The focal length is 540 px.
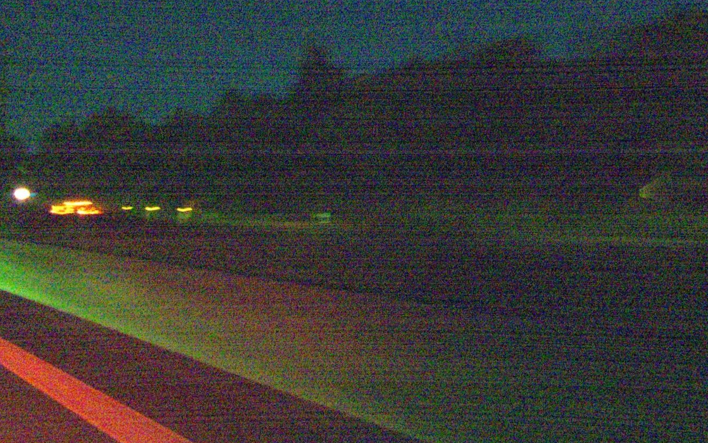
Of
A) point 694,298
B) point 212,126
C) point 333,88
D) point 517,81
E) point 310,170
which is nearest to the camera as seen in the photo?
point 694,298

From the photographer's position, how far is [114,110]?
7158 cm

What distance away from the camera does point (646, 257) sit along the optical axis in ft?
11.9

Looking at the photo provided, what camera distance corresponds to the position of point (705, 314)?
272 cm

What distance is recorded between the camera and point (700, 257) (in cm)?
329

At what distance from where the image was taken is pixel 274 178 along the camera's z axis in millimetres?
42208

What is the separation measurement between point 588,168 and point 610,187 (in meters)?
3.45

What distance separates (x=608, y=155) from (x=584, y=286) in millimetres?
25032

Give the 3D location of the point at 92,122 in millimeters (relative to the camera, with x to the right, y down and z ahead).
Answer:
(-34596, -12851, 70777)

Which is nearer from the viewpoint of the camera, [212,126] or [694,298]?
[694,298]

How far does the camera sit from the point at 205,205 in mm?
44846

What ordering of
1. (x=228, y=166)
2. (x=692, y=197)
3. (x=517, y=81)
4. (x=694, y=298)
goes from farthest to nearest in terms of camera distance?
1. (x=228, y=166)
2. (x=517, y=81)
3. (x=692, y=197)
4. (x=694, y=298)

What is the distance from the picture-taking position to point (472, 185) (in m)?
28.9

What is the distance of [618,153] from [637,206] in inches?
151

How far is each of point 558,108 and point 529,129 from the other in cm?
374

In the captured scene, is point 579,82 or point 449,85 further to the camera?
point 449,85

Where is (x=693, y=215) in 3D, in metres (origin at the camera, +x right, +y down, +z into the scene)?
(13.77, -0.26, 21.63)

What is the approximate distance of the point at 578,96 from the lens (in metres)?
26.4

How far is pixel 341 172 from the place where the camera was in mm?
39389

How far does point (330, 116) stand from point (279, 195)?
800 centimetres

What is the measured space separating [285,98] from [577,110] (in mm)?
28730

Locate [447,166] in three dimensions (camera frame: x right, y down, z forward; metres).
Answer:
(5.73, -3.32, 32.85)

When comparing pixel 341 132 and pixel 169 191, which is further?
pixel 169 191
